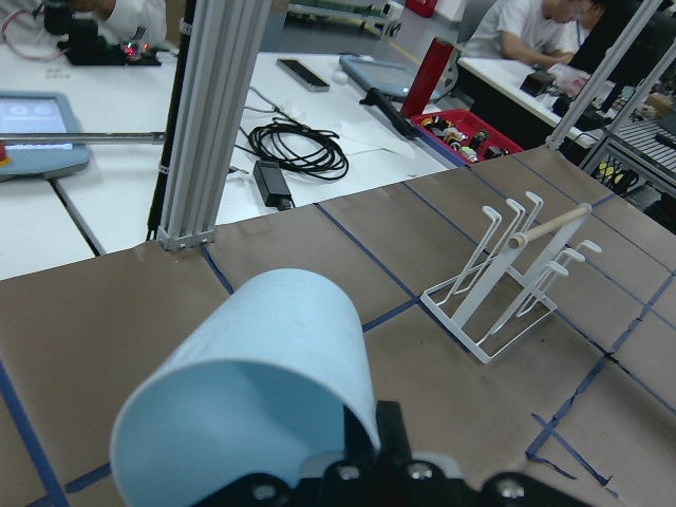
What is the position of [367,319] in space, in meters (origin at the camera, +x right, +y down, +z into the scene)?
(0.035, 0.085, 0.654)

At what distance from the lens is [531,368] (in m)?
0.698

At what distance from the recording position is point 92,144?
78.2cm

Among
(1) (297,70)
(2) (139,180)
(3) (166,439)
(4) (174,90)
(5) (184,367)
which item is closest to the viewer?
(5) (184,367)

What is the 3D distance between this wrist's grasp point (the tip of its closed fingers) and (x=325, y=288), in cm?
6.0

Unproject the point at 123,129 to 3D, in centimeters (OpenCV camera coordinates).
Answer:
(-40.4, -23.5, 91.0)

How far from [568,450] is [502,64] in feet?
7.000

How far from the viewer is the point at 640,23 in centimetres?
116.7

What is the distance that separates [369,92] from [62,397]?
1173 mm

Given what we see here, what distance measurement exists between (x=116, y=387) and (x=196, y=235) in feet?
0.706

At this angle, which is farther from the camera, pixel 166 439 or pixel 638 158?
pixel 638 158

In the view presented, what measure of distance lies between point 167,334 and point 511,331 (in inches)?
19.58

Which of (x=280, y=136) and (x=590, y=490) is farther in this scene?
(x=280, y=136)

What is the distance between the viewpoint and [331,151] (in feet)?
3.627

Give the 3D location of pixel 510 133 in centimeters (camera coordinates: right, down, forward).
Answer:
(73.8, -53.0, 212.6)

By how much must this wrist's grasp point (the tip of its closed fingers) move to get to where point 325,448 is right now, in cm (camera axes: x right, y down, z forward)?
(-1.8, 1.7, 2.9)

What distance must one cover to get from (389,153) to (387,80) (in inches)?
15.80

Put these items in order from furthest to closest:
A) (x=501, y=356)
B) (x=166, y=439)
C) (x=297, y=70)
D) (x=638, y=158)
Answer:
(x=638, y=158) → (x=297, y=70) → (x=501, y=356) → (x=166, y=439)

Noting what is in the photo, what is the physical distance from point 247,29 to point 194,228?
24.8 centimetres

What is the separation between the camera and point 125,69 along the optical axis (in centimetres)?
107.5

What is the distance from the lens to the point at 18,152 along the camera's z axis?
711mm

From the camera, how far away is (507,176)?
118.0 centimetres

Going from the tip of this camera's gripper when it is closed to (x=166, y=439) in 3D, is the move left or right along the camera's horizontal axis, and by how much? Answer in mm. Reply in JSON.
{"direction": "left", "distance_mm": 70}

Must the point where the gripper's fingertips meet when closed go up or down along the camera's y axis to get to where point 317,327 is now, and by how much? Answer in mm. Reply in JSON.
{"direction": "up", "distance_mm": 35}

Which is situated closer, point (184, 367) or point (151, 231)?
point (184, 367)

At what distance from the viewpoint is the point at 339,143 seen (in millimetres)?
1173

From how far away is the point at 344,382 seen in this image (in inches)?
5.28
